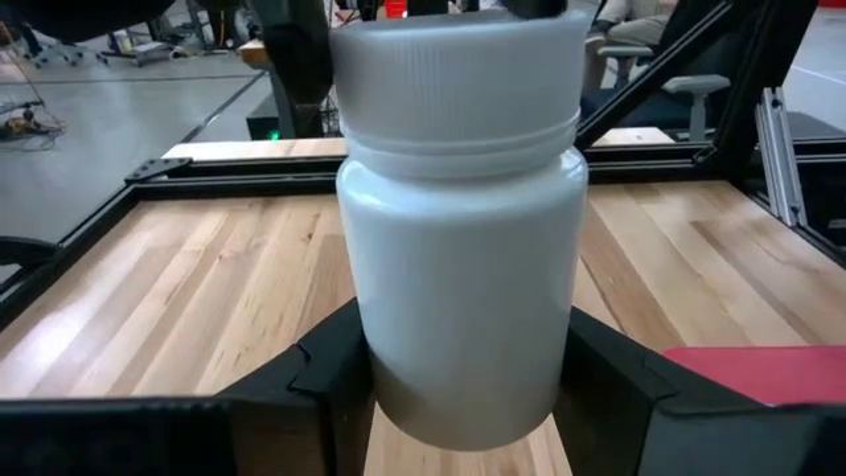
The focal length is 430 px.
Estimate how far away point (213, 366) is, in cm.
31.4
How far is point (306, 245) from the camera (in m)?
0.44
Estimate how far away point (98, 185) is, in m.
2.52
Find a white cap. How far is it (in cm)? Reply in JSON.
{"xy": [459, 83], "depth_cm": 4.7}
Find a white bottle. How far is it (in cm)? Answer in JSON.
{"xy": [463, 177], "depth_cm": 5.3}
